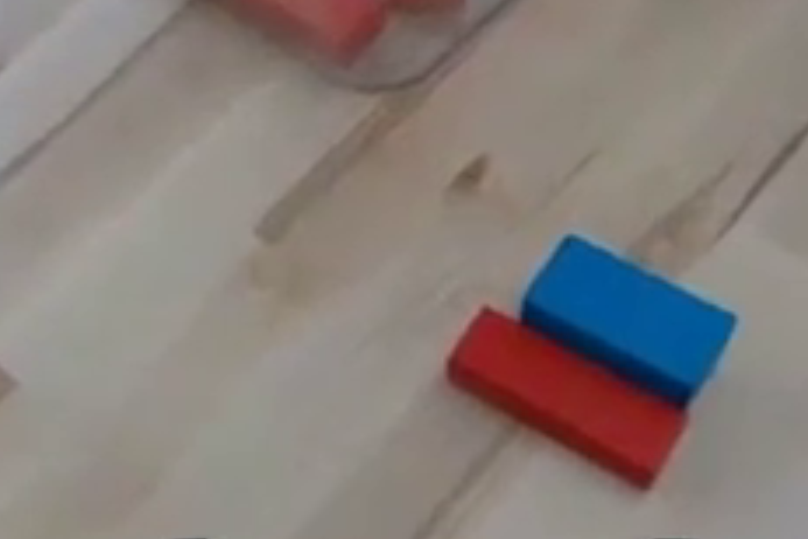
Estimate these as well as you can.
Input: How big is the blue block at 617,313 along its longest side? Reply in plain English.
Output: I'd say 2.3 in.
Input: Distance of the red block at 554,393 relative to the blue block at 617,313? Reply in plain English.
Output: ~1.2 in
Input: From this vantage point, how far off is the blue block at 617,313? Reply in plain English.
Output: About 13.8 in.
